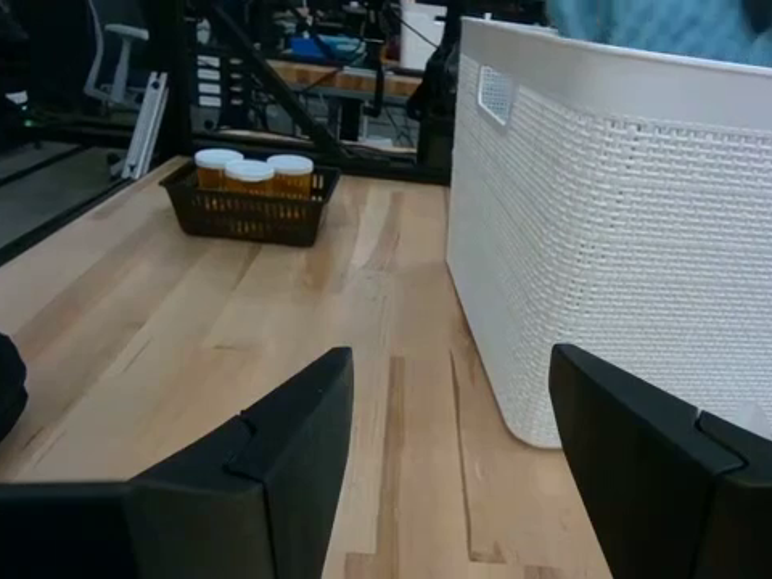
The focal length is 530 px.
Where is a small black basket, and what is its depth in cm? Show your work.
Pixel: (217, 214)
Edges: (170, 202), (321, 207)
Size in pixels = sqrt((321 - 170)**2 + (207 - 202)**2) = 151 px
Actual size ~ 13.9 cm
Depth = focal length * actual size / size in pixels = 530 * 13.9 / 151 = 48.8 cm
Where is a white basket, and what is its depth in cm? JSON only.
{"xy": [690, 209], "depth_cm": 20.8}
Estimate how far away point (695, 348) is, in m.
0.245
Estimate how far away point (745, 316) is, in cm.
23.9
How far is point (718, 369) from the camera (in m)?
0.254
